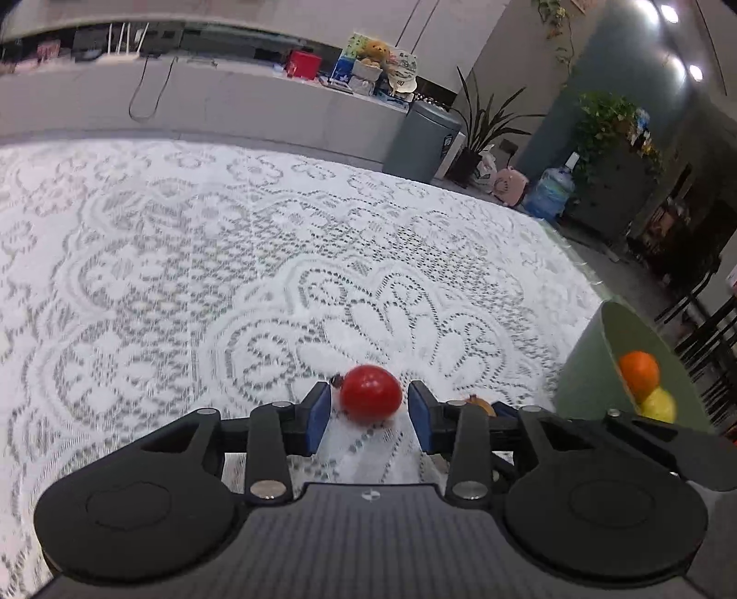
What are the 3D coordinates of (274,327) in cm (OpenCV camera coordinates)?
(-5.7, 1.2, 20.1)

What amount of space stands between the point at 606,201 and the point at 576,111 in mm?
900

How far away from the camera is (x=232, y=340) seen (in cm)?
18.2

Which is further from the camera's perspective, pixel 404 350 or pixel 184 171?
pixel 184 171

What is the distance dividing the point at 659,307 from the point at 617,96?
209.2 centimetres

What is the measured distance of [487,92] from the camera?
1.716 metres

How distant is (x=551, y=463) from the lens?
63 mm

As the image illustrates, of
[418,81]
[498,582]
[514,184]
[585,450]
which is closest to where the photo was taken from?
[498,582]

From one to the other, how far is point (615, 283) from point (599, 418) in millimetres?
2714

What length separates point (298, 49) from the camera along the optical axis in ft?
4.337

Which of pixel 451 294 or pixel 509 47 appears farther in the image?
pixel 509 47

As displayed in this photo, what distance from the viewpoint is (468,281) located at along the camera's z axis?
1.077ft

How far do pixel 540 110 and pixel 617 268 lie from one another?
1629mm

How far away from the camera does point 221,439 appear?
0.089 meters

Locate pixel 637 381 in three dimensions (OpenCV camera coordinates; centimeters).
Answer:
(21.2, 5.8, 20.7)

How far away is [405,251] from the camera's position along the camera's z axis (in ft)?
1.046

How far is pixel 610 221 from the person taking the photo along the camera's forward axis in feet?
8.744

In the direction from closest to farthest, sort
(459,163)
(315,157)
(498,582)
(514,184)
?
(498,582) → (315,157) → (459,163) → (514,184)

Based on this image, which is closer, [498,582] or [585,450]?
[498,582]

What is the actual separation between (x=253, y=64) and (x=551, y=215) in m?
2.185

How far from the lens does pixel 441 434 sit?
10.1 cm

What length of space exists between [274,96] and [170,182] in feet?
4.226

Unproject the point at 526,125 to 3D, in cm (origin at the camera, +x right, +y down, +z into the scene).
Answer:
(110.1, -128.5, 199.6)
